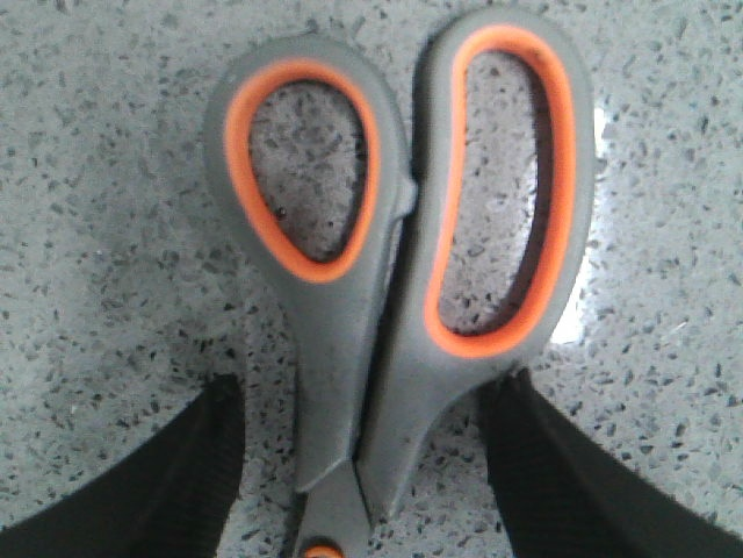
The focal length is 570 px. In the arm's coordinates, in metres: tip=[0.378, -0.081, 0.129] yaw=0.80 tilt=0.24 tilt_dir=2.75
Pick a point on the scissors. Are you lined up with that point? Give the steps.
Scissors: pixel (375, 384)
Where the gripper would land: (371, 410)
Offset right in the image ≈ 0.001 m
Offset up in the image ≈ 0.005 m
Image right, in the arm's axes = (cos(yaw), sin(yaw)) = (cos(0.80), sin(0.80)) = (0.697, 0.717)
Image up, in the arm's axes = (-sin(yaw), cos(yaw)) = (-0.717, 0.697)
Move = offset right * image right + offset up * image up = 0.001 * (0.697, 0.717) + 0.005 * (-0.717, 0.697) = (-0.003, 0.004) m
Goal = tip + move = (0.378, -0.081) + (-0.003, 0.004) = (0.375, -0.077) m
Distance to move = sqrt((-0.003)^2 + 0.004^2) = 0.005 m
Lined up (within 0.02 m)? 0.005 < 0.02, so yes
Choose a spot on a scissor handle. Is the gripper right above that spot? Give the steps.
Scissor handle: pixel (430, 363)
Where the gripper would land: (371, 410)
Offset right in the image ≈ 0.012 m
Offset up in the image ≈ 0.010 m
Image right, in the arm's axes = (cos(yaw), sin(yaw)) = (cos(0.80), sin(0.80)) = (0.697, 0.717)
Image up, in the arm's axes = (-sin(yaw), cos(yaw)) = (-0.717, 0.697)
Move = offset right * image right + offset up * image up = 0.012 * (0.697, 0.717) + 0.010 * (-0.717, 0.697) = (0.001, 0.016) m
Goal = tip + move = (0.378, -0.081) + (0.001, 0.016) = (0.379, -0.065) m
Distance to move = sqrt(0.001^2 + 0.016^2) = 0.016 m
Lined up (within 0.02 m)? 0.016 < 0.02, so yes
